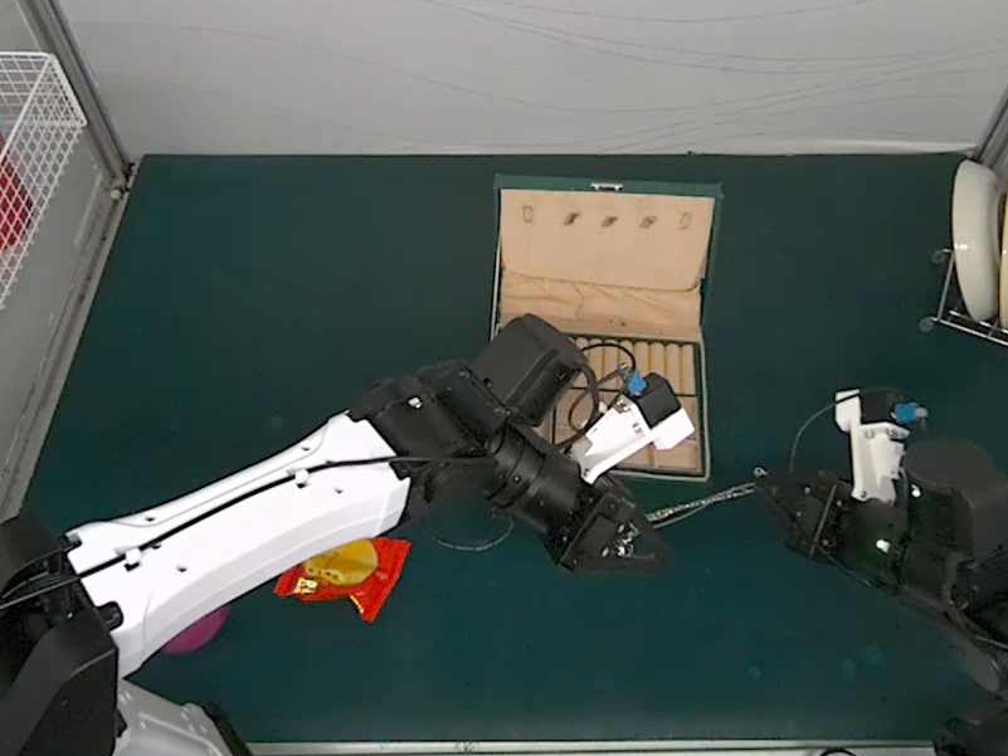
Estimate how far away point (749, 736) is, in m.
0.80
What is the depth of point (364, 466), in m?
0.54
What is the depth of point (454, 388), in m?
0.62
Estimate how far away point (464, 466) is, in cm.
56.8
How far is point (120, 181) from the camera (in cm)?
124.9
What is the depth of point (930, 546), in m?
0.64
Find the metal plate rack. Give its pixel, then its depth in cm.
(950, 315), 104.3 cm
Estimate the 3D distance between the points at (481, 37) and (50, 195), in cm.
53.7
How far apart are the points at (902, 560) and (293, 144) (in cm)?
88.9
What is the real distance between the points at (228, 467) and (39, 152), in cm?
38.6
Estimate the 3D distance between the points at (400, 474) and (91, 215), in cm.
86.2
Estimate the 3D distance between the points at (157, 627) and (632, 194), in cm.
60.9
